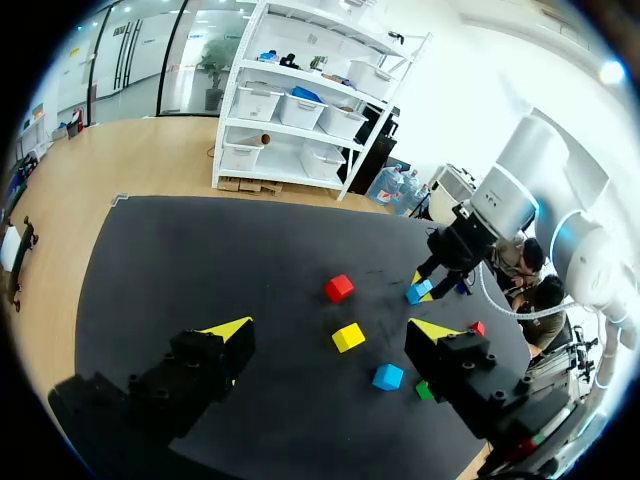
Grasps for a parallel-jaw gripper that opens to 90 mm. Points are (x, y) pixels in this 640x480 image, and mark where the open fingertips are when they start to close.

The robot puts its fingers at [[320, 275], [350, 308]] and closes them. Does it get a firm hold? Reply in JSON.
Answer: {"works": true}

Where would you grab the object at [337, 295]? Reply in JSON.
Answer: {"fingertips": [[323, 279], [352, 300]]}

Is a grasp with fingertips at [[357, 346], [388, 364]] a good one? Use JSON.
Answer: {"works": false, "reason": "finger_hits_object"}

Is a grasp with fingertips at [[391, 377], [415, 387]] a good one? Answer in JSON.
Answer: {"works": false, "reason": "finger_hits_object"}

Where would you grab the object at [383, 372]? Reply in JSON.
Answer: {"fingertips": [[365, 373], [399, 386]]}

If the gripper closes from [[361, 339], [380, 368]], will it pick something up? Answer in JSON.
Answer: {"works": false, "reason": "finger_hits_object"}

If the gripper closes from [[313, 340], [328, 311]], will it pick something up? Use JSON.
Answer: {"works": false, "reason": "misses"}

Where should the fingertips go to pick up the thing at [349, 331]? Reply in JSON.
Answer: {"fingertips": [[336, 323], [356, 355]]}

